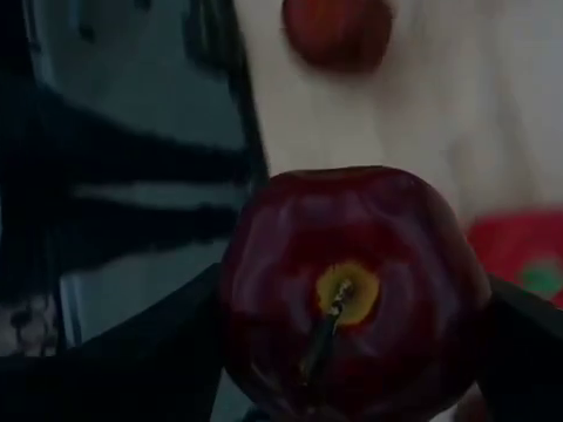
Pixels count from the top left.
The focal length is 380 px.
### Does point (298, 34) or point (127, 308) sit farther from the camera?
Point (127, 308) sits farther back.

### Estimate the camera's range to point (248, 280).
It's 7.9 cm away.

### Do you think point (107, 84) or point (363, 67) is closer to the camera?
Point (363, 67) is nearer.

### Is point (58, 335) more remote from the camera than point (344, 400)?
yes

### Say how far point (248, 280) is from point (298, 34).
approx 20.8 cm

